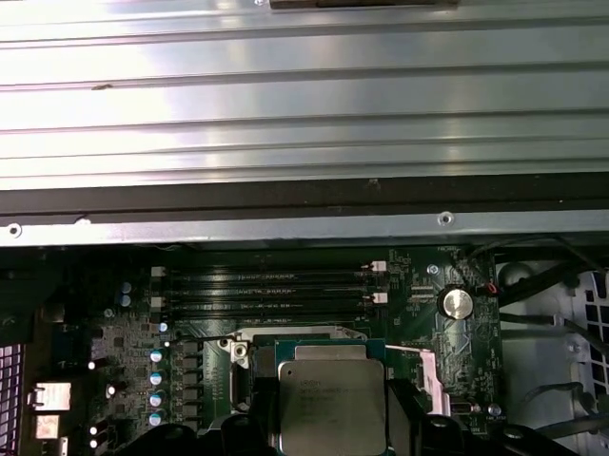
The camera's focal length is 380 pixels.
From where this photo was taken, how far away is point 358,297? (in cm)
25.8 cm
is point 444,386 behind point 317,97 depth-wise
no
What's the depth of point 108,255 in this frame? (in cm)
26.9 cm
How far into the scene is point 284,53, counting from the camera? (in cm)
31.0 cm
